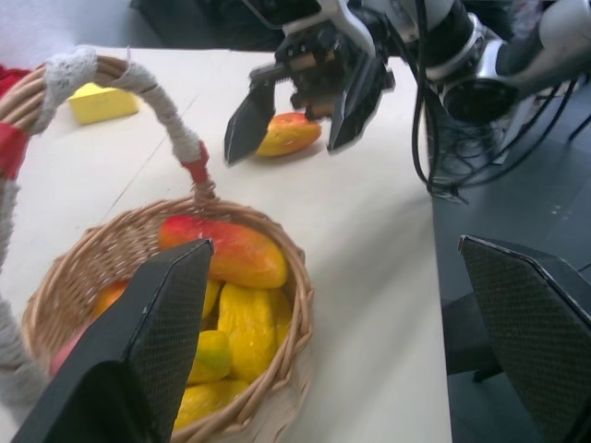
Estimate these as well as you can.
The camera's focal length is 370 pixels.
### Could you estimate how far pixel (x=386, y=278) is from the camera? Answer in mm. Number only.
360

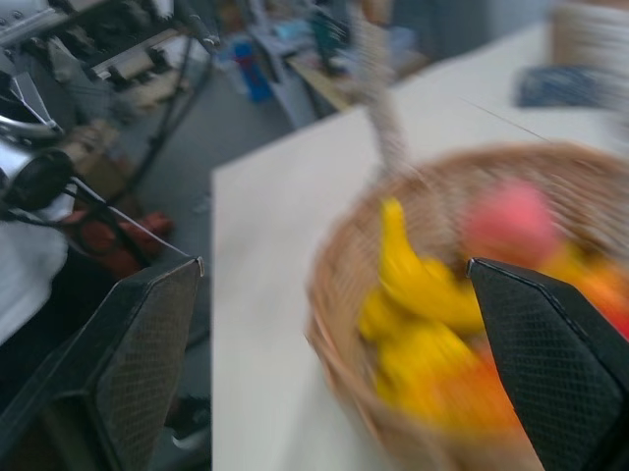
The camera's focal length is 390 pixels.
### Could you estimate how far pixel (x=373, y=114) is from the camera? Answer in mm. Number only.
237

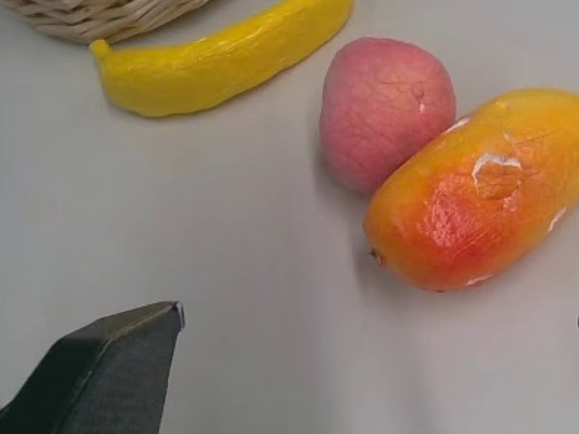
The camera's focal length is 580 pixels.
### Could you estimate how far pixel (x=317, y=202) is from the camera? Answer in mm. Number only.
270

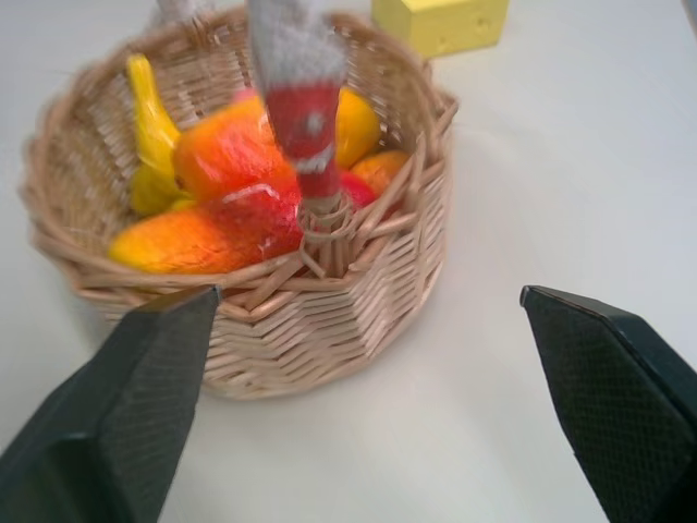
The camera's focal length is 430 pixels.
### Could you estimate how far pixel (x=314, y=264) is from the camera? Answer in mm. Number only.
145

